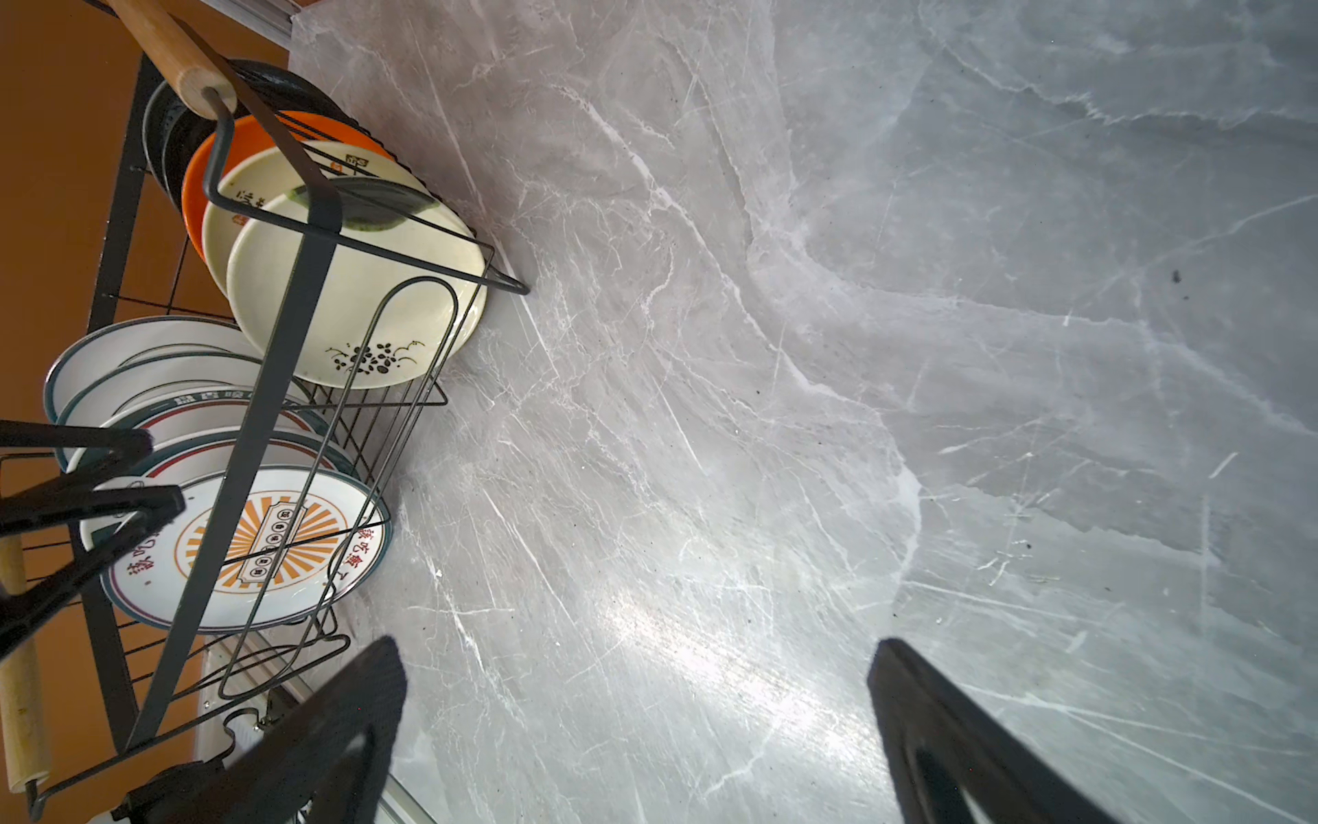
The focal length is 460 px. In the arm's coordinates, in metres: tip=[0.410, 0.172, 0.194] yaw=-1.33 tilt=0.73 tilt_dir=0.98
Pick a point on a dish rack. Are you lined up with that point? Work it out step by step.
Dish rack: pixel (373, 416)
Spot straight below the gripper: (808, 513)
Error right in the image ≈ -0.407 m
Error up in the image ≈ 0.052 m
Image right, in the arm's axes = (cos(yaw), sin(yaw)) = (cos(-1.33), sin(-1.33)) = (0.238, -0.971)
Image up, in the arm's axes = (-sin(yaw), cos(yaw)) = (0.971, 0.238)
Move = error right × image right + error up × image up = -0.407 × (0.238, -0.971) + 0.052 × (0.971, 0.238) = (-0.046, 0.408) m
Goal = tip + move = (0.410, 0.172) + (-0.046, 0.408) = (0.364, 0.580) m
Length of the move = √((-0.046)² + 0.408²) = 0.411 m
Lined up (within 0.02 m)? 0.411 ≥ 0.02, so no
